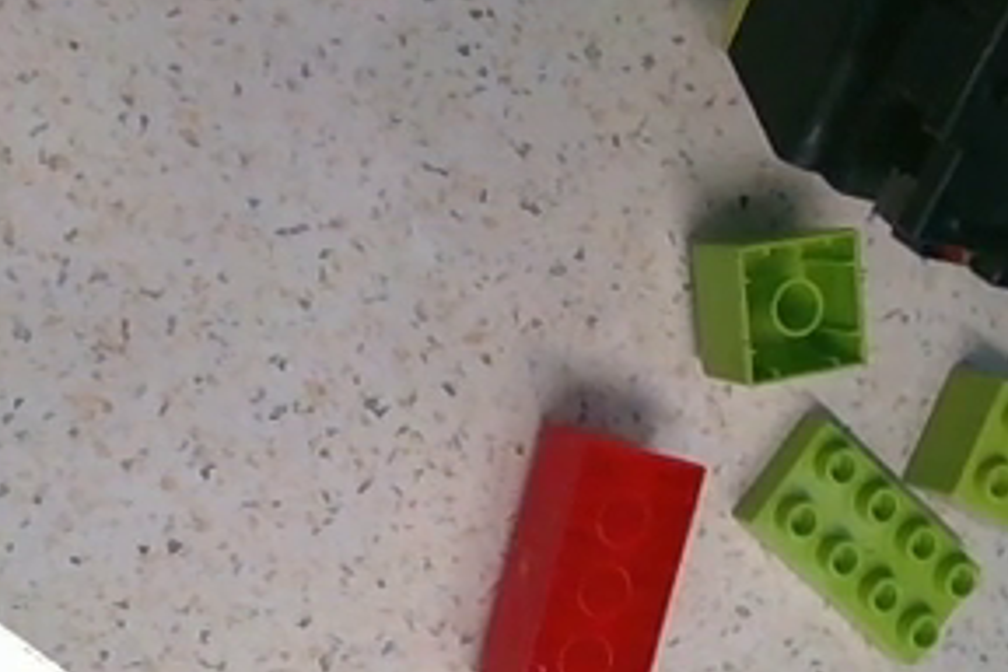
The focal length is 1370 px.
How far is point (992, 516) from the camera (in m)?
0.332
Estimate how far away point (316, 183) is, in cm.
29.1
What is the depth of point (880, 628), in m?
0.334
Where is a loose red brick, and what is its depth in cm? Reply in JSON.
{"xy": [596, 579], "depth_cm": 29.6}
